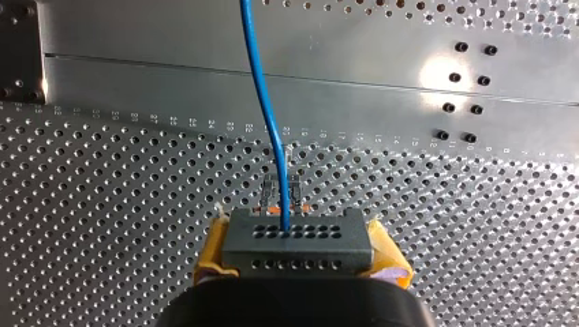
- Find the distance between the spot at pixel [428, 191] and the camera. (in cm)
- The camera is 46.1cm from the spot at pixel [428, 191].
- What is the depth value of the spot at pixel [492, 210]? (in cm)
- I'd estimate 46.9cm.
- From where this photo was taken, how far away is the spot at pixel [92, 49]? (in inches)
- Close to 16.2in.
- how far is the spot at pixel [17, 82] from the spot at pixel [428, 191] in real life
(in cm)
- About 44.6cm, straight-line.
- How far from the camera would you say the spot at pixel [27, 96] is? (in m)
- That's 0.418m.
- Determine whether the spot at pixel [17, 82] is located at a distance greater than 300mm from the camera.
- yes
